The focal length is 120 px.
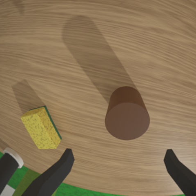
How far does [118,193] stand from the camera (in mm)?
334

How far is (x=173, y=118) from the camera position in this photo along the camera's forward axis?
0.678 ft

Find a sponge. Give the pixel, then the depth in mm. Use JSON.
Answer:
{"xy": [42, 128], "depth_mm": 224}

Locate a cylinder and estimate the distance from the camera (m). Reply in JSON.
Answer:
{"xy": [126, 114], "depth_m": 0.144}

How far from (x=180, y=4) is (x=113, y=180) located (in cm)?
44.8

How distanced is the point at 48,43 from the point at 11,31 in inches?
4.58

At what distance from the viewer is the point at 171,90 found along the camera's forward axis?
189 millimetres

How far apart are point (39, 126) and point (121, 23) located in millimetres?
235

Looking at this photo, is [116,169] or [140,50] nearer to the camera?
[140,50]

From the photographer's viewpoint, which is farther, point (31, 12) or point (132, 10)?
point (31, 12)

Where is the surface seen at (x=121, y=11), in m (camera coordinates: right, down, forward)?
(0.032, -0.137, 0.161)

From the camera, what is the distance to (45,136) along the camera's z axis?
0.758 feet

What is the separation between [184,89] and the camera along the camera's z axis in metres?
0.183

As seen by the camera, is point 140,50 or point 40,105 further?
point 40,105

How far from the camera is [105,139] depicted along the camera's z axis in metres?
0.249

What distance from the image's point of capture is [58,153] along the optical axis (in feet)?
0.970

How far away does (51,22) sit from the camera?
0.610 ft

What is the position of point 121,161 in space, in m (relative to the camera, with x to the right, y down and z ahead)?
(0.052, 0.155, 0.269)

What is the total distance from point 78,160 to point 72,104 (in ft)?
0.516
